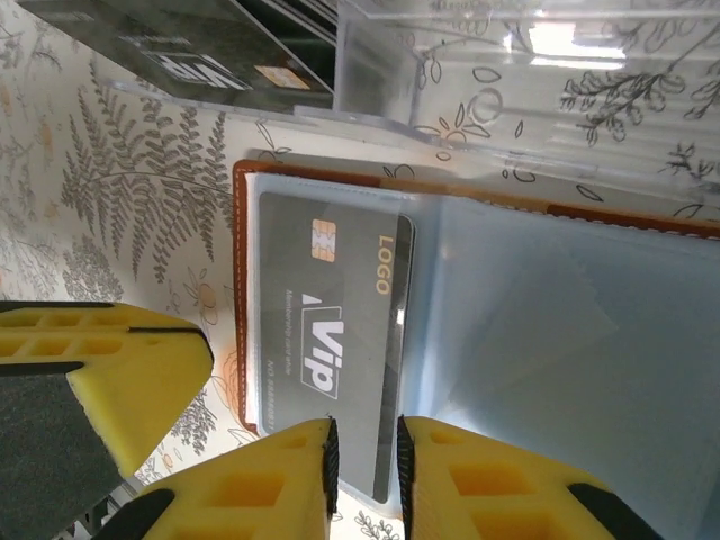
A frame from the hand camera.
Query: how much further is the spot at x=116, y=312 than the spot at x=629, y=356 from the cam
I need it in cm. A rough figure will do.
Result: ~7 cm
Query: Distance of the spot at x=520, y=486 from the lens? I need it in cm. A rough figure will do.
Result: ~7 cm
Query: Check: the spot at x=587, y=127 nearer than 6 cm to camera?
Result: No
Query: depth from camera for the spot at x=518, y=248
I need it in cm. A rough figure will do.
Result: ~9 cm
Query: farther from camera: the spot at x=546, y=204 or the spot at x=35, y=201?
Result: The spot at x=35, y=201
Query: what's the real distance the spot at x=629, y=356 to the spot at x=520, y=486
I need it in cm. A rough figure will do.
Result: ~3 cm
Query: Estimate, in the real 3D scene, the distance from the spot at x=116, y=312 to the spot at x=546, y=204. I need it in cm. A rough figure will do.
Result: ~14 cm
